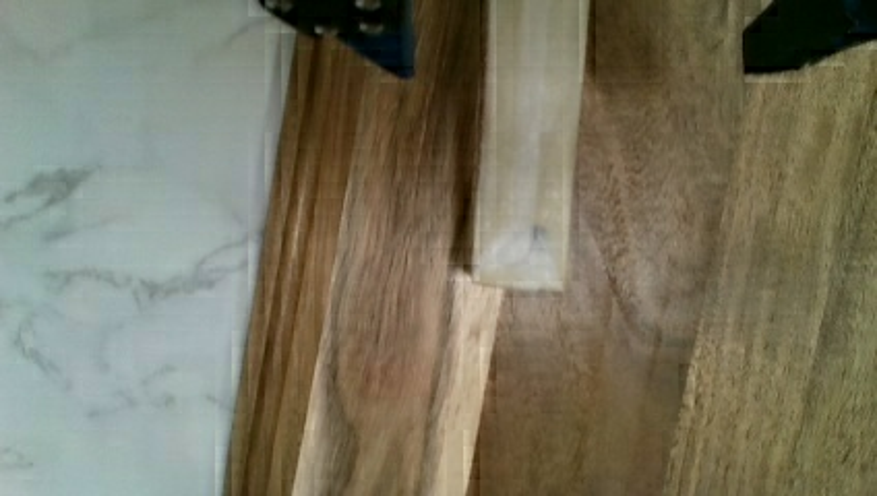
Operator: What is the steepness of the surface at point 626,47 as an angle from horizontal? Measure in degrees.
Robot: 1
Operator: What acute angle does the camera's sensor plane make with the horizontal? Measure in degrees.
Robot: 6
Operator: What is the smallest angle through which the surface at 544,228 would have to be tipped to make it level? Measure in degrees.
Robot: 7
